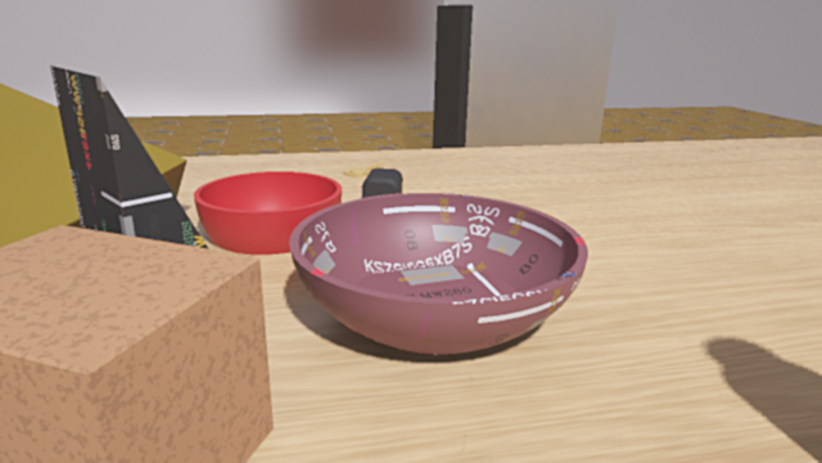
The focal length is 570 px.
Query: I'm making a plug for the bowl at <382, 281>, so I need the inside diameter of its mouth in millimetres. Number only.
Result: 133
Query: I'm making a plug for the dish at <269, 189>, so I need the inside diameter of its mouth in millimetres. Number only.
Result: 89
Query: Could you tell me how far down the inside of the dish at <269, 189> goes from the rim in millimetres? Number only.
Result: 28
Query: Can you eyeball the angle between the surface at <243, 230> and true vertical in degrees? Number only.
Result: 11
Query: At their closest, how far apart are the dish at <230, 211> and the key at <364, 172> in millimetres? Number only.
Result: 104
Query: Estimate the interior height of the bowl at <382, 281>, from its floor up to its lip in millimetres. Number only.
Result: 35
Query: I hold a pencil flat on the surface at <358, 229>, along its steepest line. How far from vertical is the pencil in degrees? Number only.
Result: 27
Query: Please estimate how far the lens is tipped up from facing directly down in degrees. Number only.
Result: 69
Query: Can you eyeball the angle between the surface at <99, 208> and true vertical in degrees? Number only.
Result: 0
